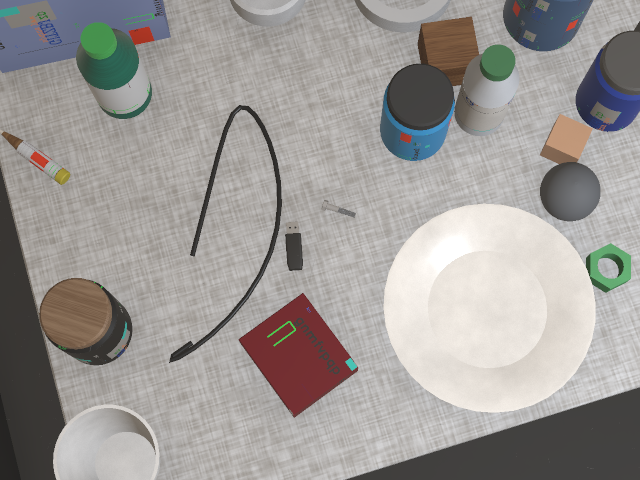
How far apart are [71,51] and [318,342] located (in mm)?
384

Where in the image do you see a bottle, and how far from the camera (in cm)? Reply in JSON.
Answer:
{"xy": [113, 71], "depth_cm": 104.5}

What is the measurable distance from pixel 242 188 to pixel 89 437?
0.280 m

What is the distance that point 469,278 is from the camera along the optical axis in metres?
1.101

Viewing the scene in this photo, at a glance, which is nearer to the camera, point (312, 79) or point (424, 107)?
point (424, 107)

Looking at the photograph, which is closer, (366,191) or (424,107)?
(424,107)

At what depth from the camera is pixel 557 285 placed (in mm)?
1093

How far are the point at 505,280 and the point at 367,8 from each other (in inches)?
11.92

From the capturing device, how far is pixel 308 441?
107.0cm

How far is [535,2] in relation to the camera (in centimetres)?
106.1

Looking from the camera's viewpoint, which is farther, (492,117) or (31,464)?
(31,464)

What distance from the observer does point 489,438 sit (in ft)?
5.696

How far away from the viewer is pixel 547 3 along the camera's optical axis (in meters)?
1.051

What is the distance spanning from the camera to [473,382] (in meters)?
1.071

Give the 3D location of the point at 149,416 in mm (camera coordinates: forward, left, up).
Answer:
(1077, 160, -165)

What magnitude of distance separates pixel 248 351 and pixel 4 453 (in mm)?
764

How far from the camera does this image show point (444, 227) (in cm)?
110.1

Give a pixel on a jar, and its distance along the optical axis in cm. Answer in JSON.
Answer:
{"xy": [85, 321], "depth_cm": 98.8}

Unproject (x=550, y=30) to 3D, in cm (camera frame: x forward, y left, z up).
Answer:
(110.2, -22.1, 20.1)
